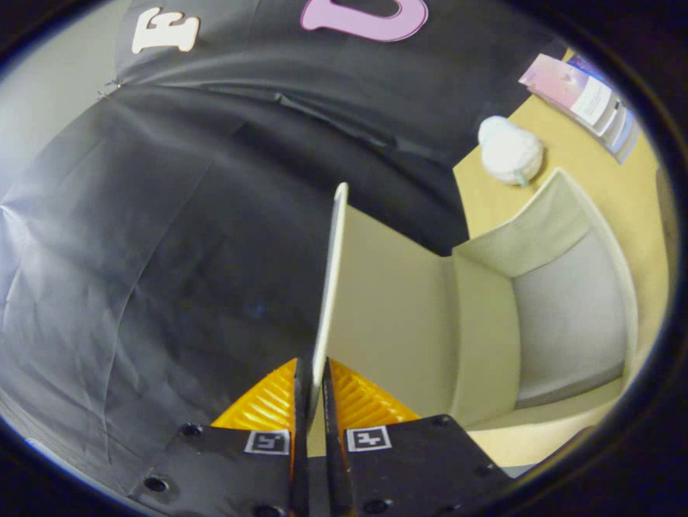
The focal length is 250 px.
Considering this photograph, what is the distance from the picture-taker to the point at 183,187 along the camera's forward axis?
468 mm

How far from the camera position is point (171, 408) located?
13.14 inches

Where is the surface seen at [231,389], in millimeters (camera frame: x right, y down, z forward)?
(-211, 297, 400)

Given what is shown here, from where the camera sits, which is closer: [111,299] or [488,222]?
[111,299]

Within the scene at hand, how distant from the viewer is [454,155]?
738 mm

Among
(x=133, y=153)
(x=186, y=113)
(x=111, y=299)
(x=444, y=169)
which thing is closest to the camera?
(x=111, y=299)

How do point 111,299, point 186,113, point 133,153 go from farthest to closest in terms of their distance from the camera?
1. point 186,113
2. point 133,153
3. point 111,299

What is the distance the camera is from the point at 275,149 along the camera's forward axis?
593 mm

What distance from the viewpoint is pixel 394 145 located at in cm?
74.9

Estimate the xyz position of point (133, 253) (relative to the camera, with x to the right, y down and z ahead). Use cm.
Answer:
(-42.8, -1.3, 39.0)

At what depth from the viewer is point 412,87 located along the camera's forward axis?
0.544 metres

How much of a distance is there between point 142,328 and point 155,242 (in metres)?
0.203

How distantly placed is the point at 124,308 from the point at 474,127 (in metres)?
1.067

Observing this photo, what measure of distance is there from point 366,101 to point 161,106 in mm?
634

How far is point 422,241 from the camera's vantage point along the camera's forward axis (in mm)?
698

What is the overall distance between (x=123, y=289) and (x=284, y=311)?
1.138 feet

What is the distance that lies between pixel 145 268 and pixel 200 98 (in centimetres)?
62.0

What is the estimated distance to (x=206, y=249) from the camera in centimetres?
44.9

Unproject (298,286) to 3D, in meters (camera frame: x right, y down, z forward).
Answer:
(-0.091, 0.064, 0.500)

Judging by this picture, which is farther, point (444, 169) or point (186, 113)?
point (444, 169)

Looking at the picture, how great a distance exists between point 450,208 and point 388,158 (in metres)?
0.274

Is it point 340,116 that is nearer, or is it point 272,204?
point 272,204

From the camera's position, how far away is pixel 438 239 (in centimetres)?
71.6
